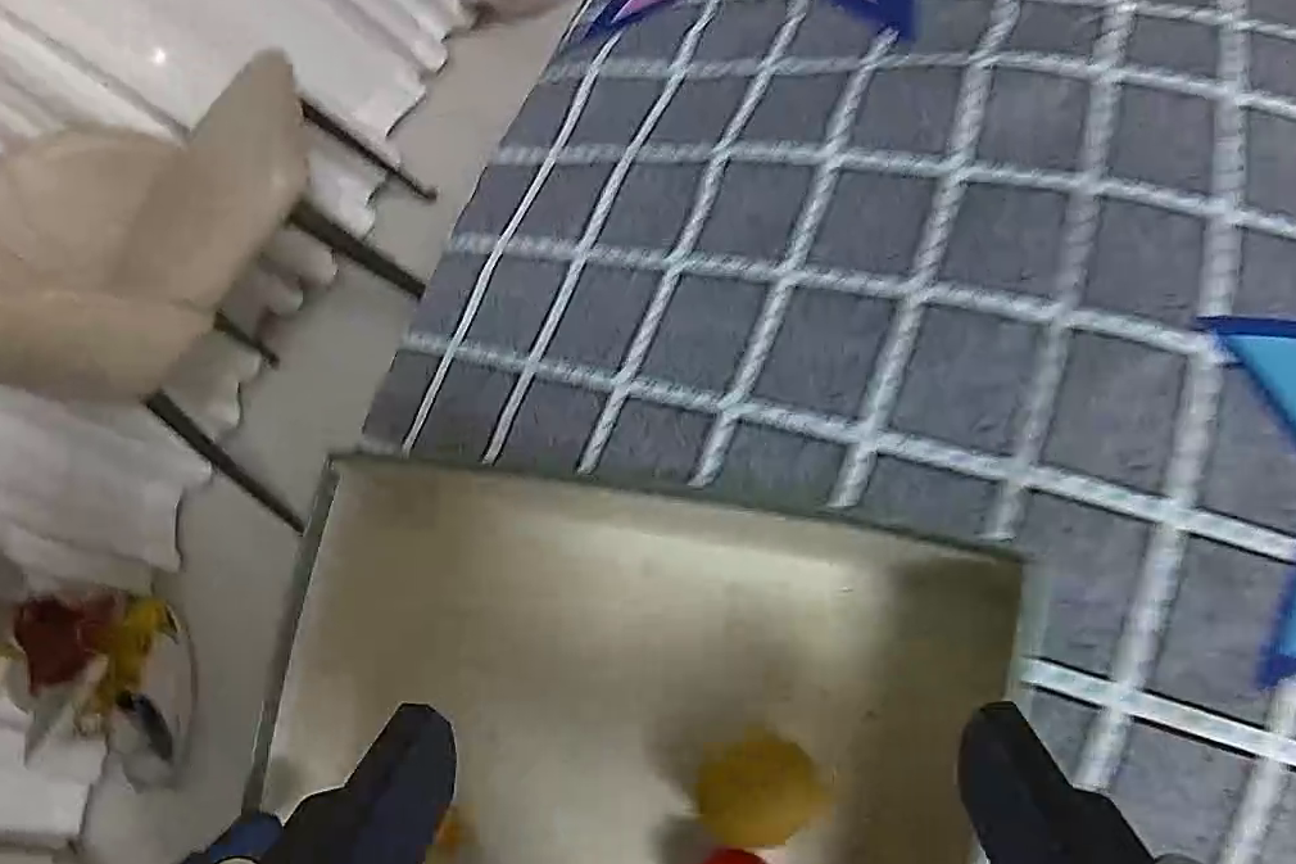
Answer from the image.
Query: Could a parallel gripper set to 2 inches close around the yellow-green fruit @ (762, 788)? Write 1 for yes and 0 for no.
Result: 1
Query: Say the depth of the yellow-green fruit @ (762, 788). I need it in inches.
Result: The depth at the yellow-green fruit @ (762, 788) is 6.2 inches.
